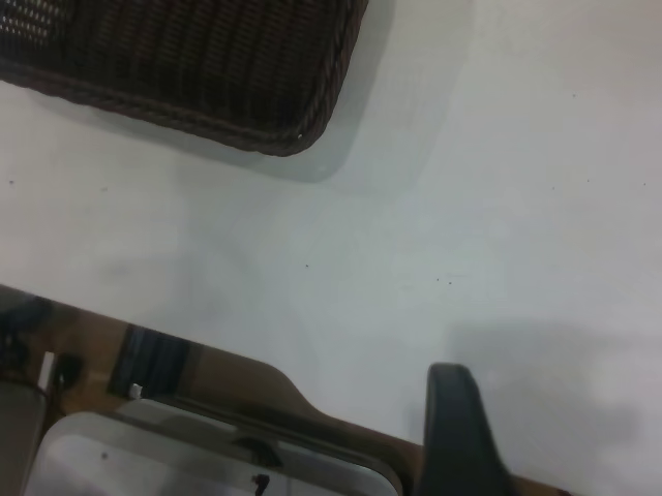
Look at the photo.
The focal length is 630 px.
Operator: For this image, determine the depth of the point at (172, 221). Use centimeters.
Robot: 54.4 cm.
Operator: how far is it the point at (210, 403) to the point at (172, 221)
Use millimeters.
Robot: 1043 mm.
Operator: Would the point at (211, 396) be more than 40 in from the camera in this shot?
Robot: Yes.
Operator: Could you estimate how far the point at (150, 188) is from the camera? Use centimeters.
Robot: 55.0 cm.
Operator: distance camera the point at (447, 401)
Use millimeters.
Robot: 108 mm.
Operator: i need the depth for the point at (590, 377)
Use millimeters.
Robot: 478 mm.
